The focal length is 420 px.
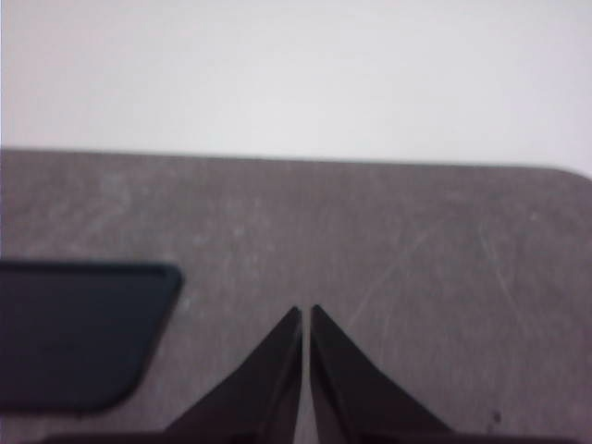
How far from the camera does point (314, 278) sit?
1.294 feet

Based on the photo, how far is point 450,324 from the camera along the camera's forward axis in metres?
0.347

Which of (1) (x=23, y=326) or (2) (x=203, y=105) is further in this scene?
(2) (x=203, y=105)

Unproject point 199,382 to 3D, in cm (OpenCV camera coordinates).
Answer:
(-6.9, 10.8, 28.0)

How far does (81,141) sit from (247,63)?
0.998 ft

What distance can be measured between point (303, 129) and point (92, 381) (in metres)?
0.511

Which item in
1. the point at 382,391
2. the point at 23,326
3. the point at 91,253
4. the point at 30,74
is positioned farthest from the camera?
the point at 30,74

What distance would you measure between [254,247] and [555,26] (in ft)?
1.878

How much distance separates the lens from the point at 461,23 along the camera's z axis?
2.056 ft

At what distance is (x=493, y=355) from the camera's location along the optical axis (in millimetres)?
317

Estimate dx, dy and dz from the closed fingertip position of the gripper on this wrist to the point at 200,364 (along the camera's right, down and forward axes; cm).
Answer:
(-7.3, 7.2, 17.0)

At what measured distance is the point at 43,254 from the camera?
1.341 feet

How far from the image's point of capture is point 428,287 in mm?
393

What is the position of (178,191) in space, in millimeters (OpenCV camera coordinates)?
(-170, -40, 566)

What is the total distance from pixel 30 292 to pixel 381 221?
0.368 metres

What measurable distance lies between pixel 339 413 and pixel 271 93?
2.090ft

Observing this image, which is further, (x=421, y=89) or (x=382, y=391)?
(x=421, y=89)

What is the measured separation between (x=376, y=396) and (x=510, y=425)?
24.1 centimetres

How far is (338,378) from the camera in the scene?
3.22 inches

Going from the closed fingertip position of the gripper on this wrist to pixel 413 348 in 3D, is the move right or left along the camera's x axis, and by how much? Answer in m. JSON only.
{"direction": "right", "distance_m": 0.084}

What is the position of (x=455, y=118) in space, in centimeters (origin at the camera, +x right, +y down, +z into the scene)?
(25.1, -16.9, 69.2)

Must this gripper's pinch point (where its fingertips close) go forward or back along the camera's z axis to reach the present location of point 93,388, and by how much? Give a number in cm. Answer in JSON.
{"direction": "forward", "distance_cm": 14.2}

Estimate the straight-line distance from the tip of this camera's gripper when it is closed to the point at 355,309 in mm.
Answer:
243

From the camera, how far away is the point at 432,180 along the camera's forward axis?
25.62 inches

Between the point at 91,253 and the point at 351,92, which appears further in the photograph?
the point at 351,92

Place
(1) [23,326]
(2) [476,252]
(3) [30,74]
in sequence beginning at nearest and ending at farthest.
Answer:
(1) [23,326], (2) [476,252], (3) [30,74]

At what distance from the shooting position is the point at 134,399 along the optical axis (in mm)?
265
